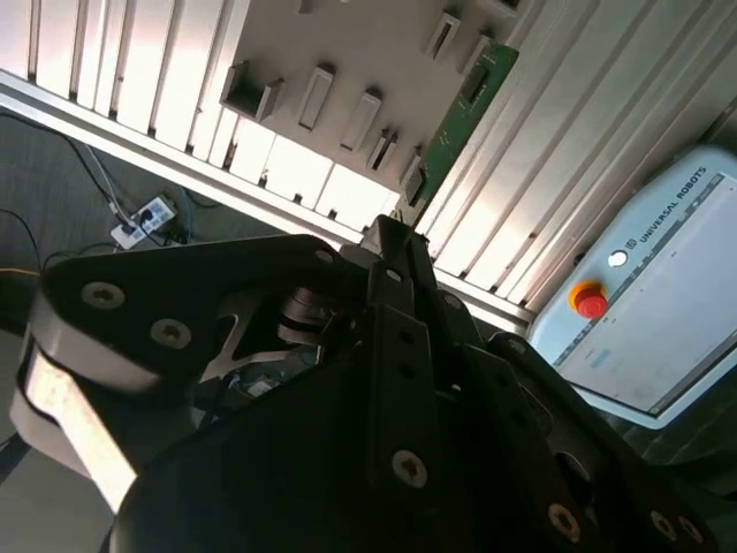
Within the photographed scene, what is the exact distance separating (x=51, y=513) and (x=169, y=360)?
1.719 metres

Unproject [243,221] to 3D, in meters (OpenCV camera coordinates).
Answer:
(-0.386, -0.160, 1.428)

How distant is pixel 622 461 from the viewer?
0.094 metres

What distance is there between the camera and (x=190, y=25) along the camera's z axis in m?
0.403

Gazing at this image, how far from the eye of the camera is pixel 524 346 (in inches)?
5.05

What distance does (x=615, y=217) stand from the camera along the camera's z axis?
0.430 meters

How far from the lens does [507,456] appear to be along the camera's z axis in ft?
0.248

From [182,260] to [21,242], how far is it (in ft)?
6.084

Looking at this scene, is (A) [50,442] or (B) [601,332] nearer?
(A) [50,442]

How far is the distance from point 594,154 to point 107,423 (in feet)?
1.524

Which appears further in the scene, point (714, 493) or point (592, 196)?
point (714, 493)

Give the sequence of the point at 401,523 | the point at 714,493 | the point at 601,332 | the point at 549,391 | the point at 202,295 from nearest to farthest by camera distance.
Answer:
1. the point at 401,523
2. the point at 202,295
3. the point at 549,391
4. the point at 601,332
5. the point at 714,493

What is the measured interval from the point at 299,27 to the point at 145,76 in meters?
0.159

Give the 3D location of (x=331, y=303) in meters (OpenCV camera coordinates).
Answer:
(-0.009, 0.008, 0.117)

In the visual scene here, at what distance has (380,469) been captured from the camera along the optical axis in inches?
2.50

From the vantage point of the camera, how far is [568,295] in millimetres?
466

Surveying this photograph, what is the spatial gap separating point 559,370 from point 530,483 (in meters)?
0.494

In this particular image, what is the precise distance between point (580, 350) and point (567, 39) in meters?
0.315

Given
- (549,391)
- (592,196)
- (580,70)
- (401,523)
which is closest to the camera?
(401,523)

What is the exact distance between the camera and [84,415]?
7.0cm

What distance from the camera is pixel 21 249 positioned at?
5.125 feet

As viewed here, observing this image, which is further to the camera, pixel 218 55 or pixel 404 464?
pixel 218 55

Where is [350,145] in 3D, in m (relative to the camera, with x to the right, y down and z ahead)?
(-0.015, -0.119, 0.429)
